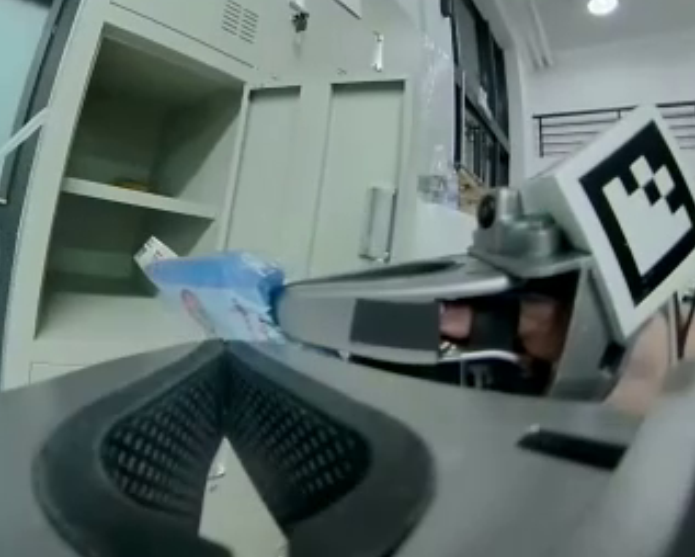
Judge whether the spot at column 42, row 356 lies more than 7 in away from the camera.
=> yes
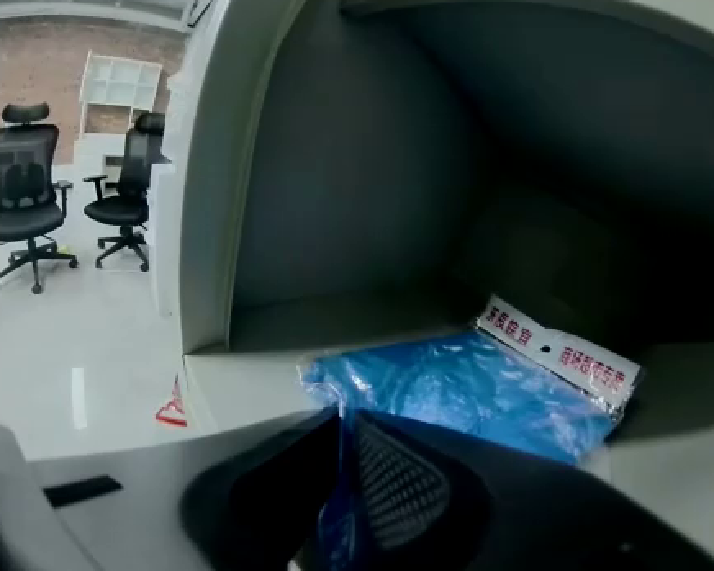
Judge whether the spot at column 216, row 82 lies more than 1 in away from the camera.
=> yes
